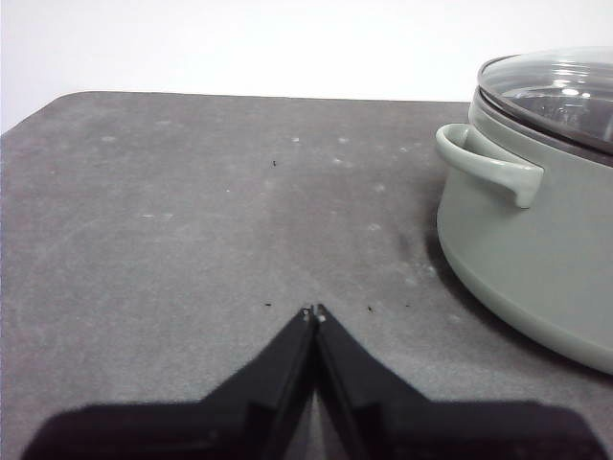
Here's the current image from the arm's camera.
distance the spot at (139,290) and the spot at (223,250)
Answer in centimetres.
7.4
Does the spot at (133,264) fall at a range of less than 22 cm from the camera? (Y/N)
N.
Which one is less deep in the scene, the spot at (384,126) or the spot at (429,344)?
spot at (429,344)
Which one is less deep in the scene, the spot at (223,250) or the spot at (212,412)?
spot at (212,412)
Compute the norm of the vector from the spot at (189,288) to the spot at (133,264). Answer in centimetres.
5.6
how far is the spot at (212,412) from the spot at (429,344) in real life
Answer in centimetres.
24.9
